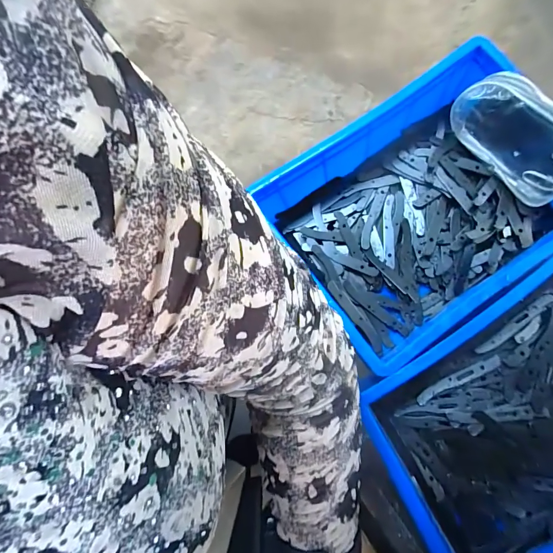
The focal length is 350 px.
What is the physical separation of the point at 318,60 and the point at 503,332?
1561 mm

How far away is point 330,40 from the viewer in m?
1.512

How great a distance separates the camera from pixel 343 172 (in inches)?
21.32

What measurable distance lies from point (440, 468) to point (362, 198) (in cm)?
40.1

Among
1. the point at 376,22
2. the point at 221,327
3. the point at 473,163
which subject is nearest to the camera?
the point at 221,327

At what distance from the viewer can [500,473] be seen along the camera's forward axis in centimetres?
43.1

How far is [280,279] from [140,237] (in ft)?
0.240

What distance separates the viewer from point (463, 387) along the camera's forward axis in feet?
1.516

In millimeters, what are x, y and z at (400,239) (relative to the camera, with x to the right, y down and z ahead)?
(201, -60, 531)

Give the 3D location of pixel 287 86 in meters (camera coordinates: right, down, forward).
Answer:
(0.055, -0.821, 1.459)

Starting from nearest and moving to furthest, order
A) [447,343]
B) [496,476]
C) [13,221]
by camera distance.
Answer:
[13,221] → [447,343] → [496,476]

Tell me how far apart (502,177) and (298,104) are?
114.1cm

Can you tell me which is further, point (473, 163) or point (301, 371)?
point (473, 163)

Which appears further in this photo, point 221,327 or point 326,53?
point 326,53

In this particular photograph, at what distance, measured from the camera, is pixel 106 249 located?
0.094 meters

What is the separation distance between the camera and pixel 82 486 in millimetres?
129

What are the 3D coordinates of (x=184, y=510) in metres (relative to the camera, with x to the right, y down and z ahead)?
(-0.040, 0.107, 0.171)

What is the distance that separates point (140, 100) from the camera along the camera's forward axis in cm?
10.5

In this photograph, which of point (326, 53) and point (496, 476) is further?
point (326, 53)

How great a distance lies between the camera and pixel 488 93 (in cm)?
43.2

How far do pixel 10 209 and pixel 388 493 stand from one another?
1.657 feet

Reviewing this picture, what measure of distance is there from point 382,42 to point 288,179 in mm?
1404

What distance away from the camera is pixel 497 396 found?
44.4 cm
